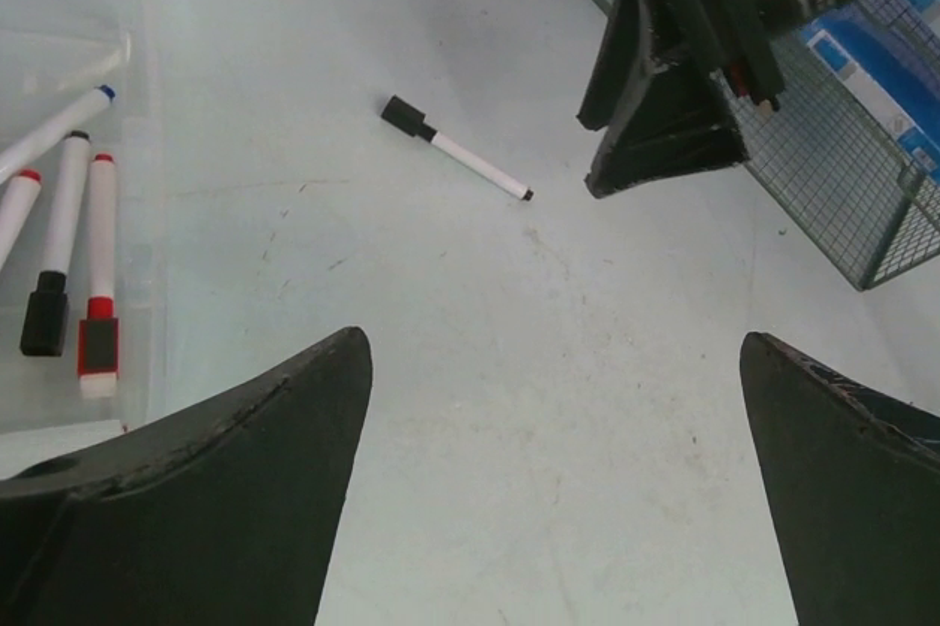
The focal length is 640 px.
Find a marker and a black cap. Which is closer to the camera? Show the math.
Marker: pixel (404, 117), depth ≈ 38.7 cm
Black cap: pixel (42, 338), depth ≈ 24.5 cm
Comparison: 24.5 < 38.7
Closer to the camera: black cap
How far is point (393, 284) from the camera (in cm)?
34.7
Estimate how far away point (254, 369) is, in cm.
29.6
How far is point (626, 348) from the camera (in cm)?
40.3
